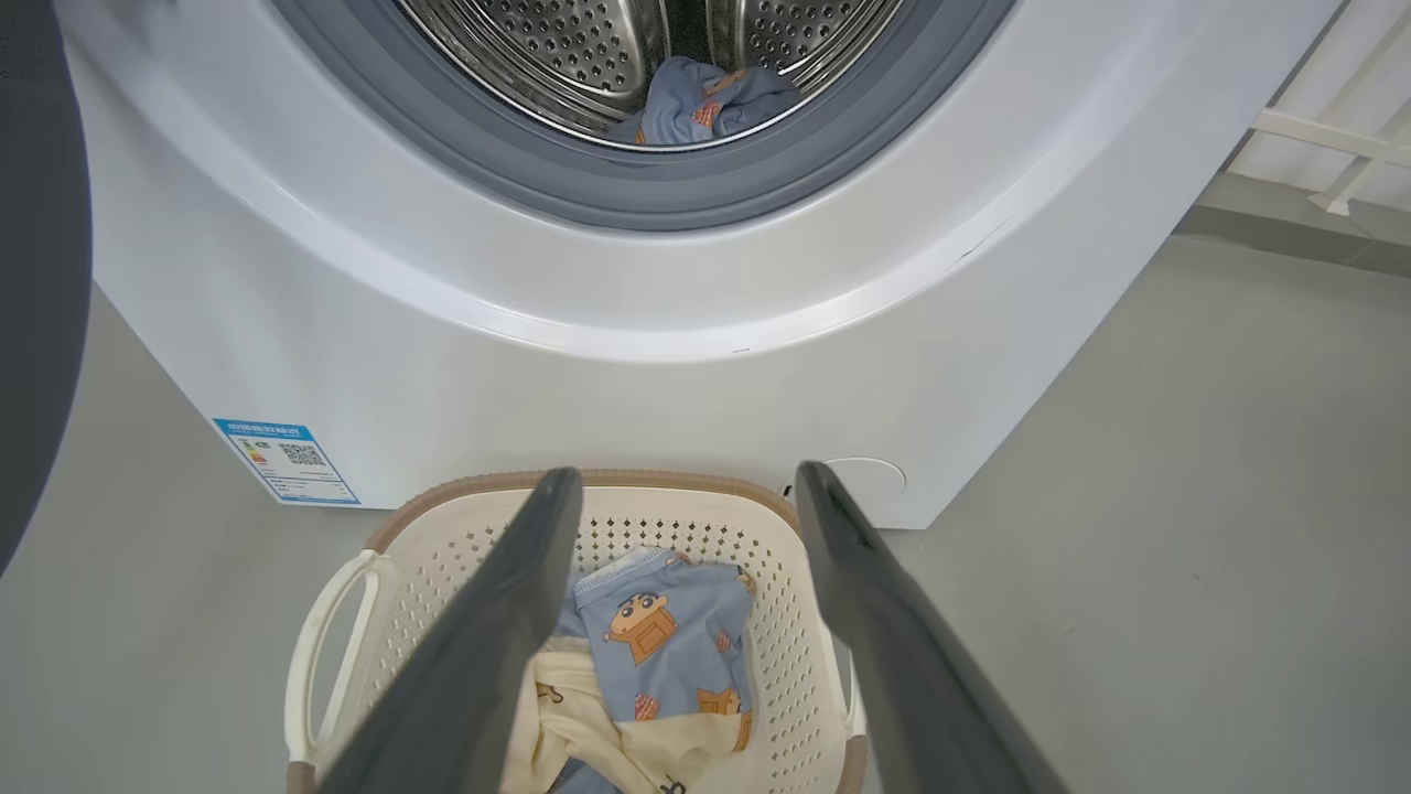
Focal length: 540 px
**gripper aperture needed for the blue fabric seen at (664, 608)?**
~4.4 inches

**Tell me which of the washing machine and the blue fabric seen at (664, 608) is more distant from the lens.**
the blue fabric

